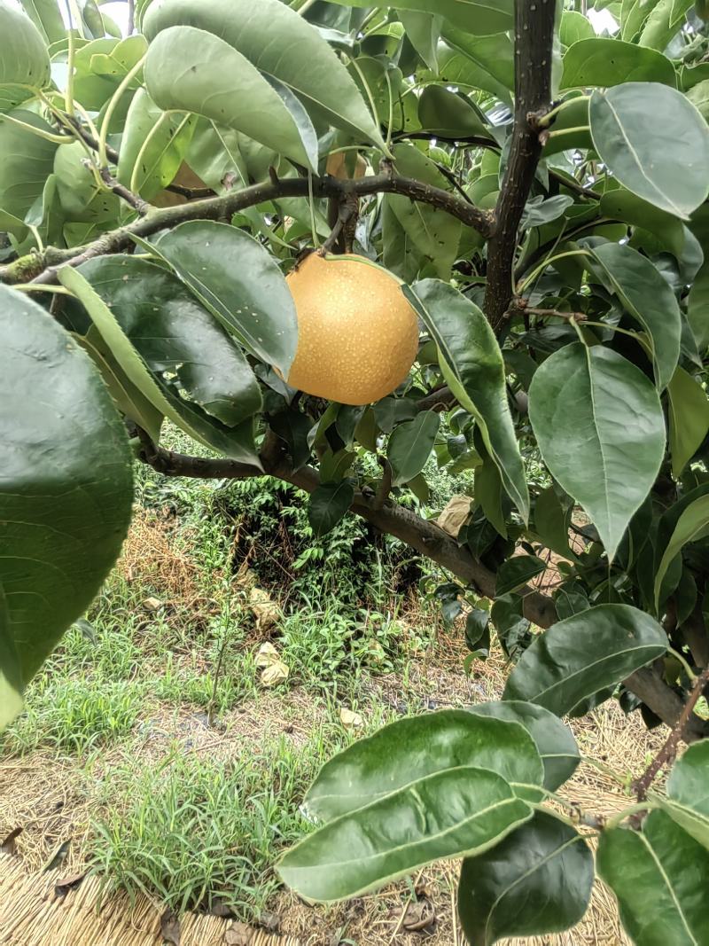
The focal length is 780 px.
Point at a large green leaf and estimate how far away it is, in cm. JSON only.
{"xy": [405, 833], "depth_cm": 30.4}
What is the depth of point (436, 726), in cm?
34.8
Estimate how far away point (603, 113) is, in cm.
38.7
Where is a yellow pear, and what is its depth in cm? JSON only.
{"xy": [351, 330], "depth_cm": 46.5}
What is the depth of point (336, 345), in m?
0.468
